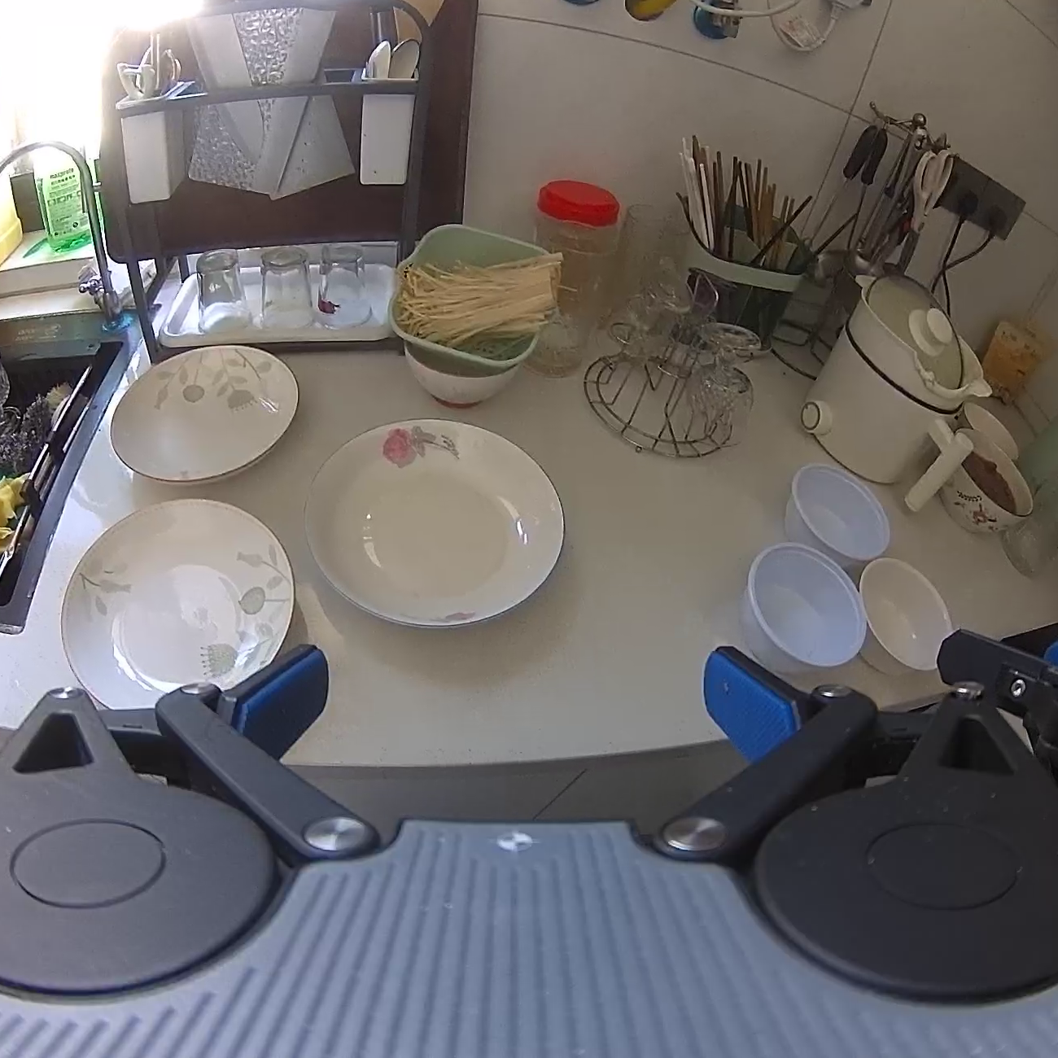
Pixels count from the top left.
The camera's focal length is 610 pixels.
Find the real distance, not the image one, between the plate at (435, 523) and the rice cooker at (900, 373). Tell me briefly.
I get 49.9 centimetres.

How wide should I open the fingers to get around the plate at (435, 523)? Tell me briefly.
roughly 20.2 centimetres

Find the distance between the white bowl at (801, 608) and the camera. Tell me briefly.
Roughly 49.8 centimetres from the viewpoint.

